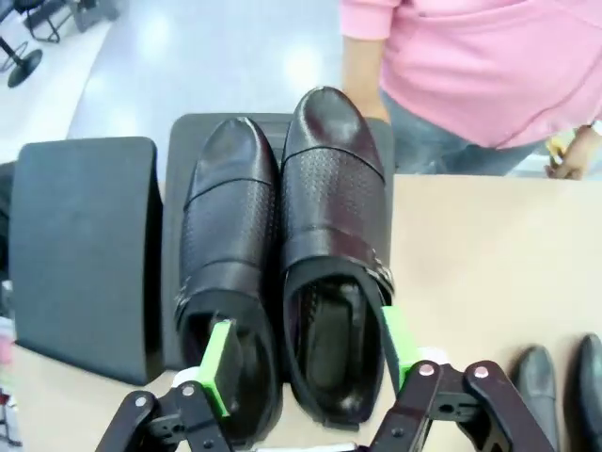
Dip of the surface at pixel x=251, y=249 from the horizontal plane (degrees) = 21
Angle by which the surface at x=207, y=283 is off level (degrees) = 40
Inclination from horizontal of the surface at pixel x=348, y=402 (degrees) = 9
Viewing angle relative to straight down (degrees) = 16
